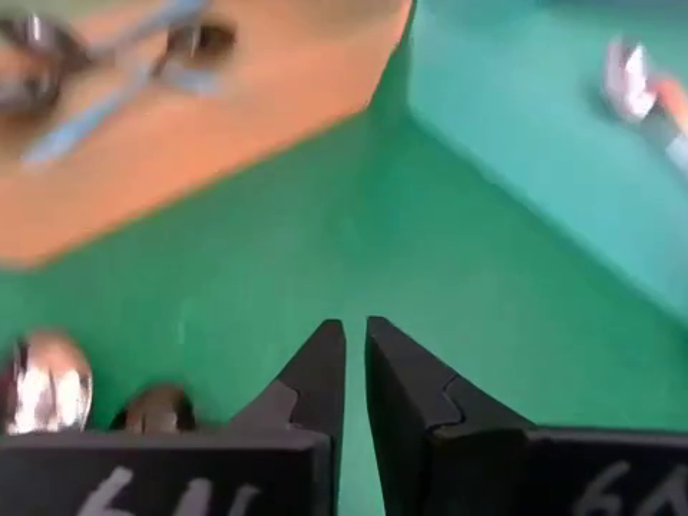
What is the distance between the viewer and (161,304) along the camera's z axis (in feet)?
0.717

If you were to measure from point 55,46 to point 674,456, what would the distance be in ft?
1.113

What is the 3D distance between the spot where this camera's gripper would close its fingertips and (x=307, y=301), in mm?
122

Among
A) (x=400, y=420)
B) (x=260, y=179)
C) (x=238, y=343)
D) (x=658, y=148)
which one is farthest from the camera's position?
(x=658, y=148)

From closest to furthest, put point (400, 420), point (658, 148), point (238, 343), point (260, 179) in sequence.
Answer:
point (400, 420)
point (238, 343)
point (260, 179)
point (658, 148)

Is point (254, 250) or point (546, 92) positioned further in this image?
point (546, 92)

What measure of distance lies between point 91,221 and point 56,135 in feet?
0.237

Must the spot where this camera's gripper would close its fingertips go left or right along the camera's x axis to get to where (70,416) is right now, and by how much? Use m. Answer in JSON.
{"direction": "left", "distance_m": 0.111}

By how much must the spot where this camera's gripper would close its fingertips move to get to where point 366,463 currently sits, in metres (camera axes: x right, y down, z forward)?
(0.009, 0.068, 0.088)

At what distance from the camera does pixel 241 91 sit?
0.210 metres

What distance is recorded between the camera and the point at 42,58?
267 mm

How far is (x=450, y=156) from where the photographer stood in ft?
0.940

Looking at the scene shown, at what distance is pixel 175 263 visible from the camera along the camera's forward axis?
23.0cm

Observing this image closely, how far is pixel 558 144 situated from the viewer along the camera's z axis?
294 mm

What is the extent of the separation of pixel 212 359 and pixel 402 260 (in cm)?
10.8

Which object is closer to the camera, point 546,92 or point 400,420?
point 400,420

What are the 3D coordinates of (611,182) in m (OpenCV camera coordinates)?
(0.155, -0.044, 0.286)

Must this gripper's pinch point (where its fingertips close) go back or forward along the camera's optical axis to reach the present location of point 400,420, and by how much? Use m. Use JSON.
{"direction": "back", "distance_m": 0.036}

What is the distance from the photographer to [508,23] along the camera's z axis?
1.123ft

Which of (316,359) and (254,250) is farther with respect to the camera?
(254,250)

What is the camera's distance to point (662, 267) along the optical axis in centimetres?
25.8

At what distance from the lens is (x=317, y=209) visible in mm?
257

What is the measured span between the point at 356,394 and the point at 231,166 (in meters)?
0.190

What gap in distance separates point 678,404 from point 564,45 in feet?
0.815

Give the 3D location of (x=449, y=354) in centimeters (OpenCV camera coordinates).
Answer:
(4.9, 4.6, 22.6)

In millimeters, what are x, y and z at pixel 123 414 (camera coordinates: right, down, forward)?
(-93, 67, 188)

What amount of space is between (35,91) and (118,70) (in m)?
0.052
